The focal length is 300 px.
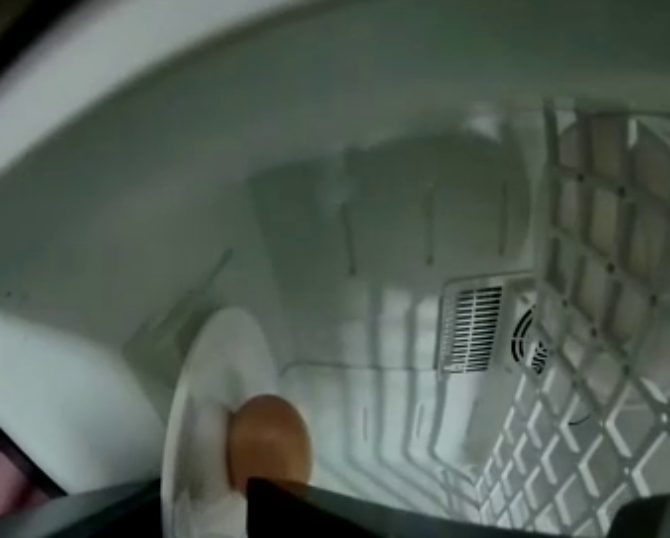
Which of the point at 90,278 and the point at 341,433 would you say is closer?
the point at 90,278

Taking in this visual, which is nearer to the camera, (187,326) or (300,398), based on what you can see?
(187,326)

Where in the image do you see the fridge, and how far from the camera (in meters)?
(375, 213), 0.231 meters

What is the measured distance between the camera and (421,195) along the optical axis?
0.748 feet

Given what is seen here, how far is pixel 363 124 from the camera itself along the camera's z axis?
0.205m

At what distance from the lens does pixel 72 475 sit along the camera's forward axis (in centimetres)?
4.5

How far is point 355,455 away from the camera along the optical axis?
33.4 cm

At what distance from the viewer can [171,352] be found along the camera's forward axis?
104 millimetres

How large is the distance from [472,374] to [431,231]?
15.2cm

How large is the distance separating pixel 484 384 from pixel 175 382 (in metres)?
0.302

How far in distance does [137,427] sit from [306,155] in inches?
7.66

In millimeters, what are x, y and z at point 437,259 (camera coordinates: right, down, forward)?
(79, -9, 248)

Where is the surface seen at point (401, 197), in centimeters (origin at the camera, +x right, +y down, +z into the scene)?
(4.7, -5.0, 22.8)

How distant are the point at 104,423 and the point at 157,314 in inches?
1.75

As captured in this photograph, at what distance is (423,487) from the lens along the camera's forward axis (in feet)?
0.987

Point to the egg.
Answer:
[270,439]

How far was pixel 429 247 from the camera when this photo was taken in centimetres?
24.4

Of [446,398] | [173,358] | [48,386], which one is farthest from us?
[446,398]

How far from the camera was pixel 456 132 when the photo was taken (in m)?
0.212
